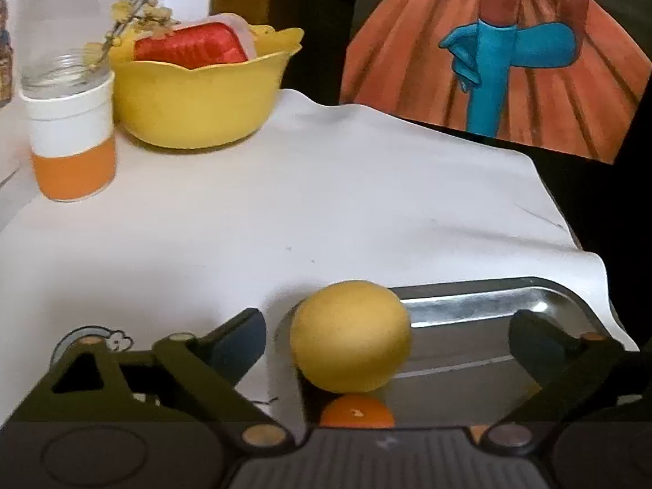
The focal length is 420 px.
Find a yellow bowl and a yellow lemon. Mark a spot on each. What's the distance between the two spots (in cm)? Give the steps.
Yellow bowl: pixel (174, 107), depth ≈ 31.5 cm
Yellow lemon: pixel (350, 334), depth ≈ 18.0 cm
Difference in the image plane ≈ 21.7 cm
Depth difference = 31.5 - 18.0 = 13.5 cm
Straight-line distance = sqrt(difference in the image plane^2 + depth difference^2) = sqrt(21.7^2 + 13.5^2) = 25.6 cm
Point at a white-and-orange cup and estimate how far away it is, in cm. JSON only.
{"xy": [68, 107], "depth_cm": 23.3}
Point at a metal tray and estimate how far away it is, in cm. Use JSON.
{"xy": [460, 375], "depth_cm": 22.4}
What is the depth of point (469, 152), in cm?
49.6
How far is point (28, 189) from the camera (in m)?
0.26
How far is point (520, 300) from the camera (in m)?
0.27
